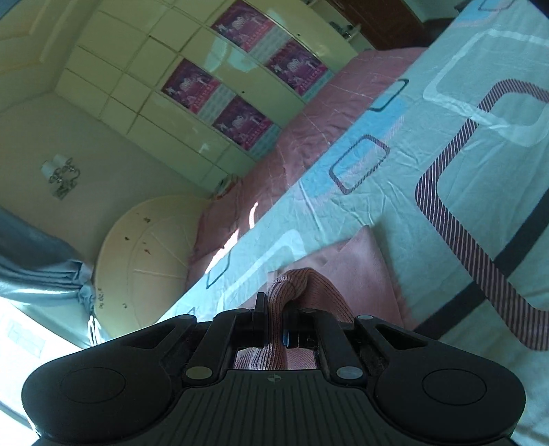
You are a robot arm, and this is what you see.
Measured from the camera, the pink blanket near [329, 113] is 1.26 m away.
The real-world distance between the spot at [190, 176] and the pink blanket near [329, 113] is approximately 1.76 m.
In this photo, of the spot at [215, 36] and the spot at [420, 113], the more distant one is the spot at [215, 36].
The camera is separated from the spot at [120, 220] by 1.51 m.
